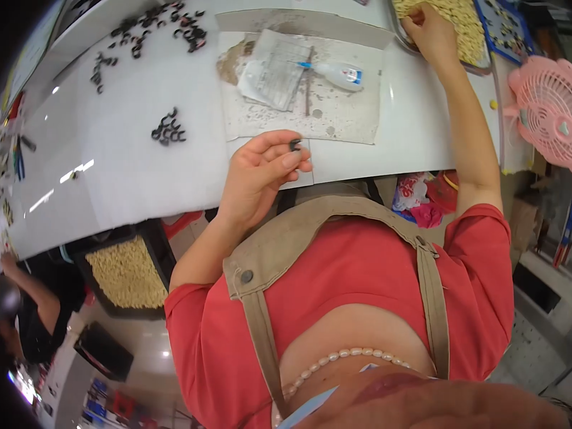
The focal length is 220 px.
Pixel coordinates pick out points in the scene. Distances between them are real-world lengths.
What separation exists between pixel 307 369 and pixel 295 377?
0.042 ft

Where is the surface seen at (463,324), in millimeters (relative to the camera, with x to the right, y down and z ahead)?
(157, 100, 130)

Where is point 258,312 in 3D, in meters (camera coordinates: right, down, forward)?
(-0.025, 0.083, 0.174)

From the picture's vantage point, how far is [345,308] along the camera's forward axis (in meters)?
0.186

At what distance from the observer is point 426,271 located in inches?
6.66

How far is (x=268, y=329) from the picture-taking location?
0.545ft

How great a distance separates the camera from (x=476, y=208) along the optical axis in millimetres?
204

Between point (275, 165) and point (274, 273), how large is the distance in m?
0.106

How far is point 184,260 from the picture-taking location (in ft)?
1.006

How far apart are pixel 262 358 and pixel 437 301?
154 mm

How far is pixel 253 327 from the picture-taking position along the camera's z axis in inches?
6.39

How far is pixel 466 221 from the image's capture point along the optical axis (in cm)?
21.1

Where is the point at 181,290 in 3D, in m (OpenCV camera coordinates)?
(-0.155, 0.108, 0.281)

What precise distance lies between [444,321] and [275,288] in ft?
0.498

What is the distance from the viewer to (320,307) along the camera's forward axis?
7.13 inches

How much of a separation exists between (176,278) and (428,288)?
13.59 inches

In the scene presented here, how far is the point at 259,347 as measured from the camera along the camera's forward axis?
0.495ft
